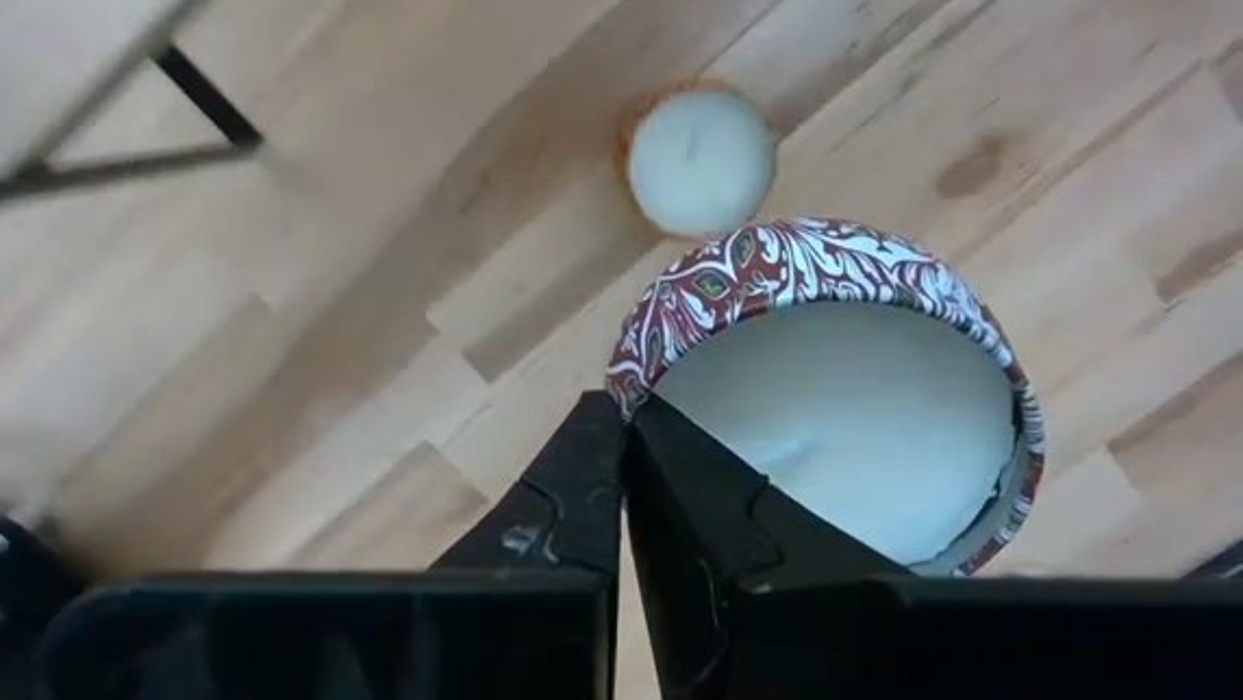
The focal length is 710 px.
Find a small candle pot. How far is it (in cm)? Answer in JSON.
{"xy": [815, 340], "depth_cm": 10.5}
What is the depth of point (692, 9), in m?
0.29
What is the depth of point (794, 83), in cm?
29.6
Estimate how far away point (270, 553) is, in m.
0.34
